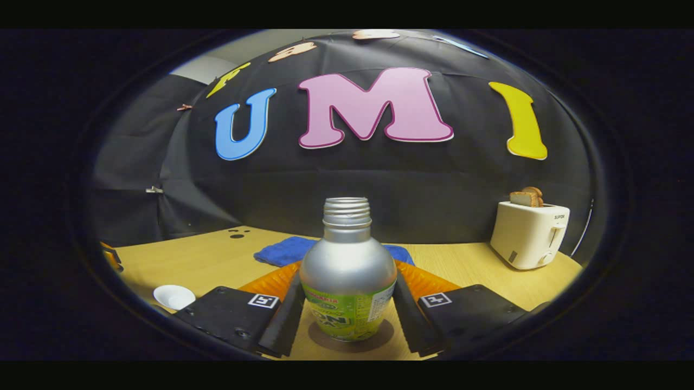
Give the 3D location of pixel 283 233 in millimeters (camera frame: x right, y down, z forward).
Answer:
(-225, 132, 556)

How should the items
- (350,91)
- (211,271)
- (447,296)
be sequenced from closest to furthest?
(447,296) → (211,271) → (350,91)

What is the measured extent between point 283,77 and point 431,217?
66.5cm

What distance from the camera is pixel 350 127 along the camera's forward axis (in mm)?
392

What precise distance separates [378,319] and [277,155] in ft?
1.68

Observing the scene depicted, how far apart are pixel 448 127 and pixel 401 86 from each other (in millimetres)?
165

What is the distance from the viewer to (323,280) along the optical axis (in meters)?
0.09

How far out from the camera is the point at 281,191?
0.50 m

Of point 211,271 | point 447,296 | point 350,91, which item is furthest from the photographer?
point 350,91

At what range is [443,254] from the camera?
371mm

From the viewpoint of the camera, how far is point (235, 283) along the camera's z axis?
24.7 centimetres

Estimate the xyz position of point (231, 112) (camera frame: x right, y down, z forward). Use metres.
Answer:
(-0.436, -0.368, 0.447)

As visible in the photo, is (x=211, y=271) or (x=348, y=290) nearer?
(x=348, y=290)

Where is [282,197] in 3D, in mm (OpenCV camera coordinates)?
(-209, -6, 510)

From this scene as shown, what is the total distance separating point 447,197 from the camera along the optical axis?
380 mm

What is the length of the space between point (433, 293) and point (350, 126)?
1.367 ft

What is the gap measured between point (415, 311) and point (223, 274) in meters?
0.39

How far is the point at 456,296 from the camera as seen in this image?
66 millimetres

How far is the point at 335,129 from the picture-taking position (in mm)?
405

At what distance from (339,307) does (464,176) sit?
1.371 feet

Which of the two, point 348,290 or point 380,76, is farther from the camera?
point 380,76

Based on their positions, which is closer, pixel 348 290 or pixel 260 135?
pixel 348 290

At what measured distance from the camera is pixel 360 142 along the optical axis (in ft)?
1.32
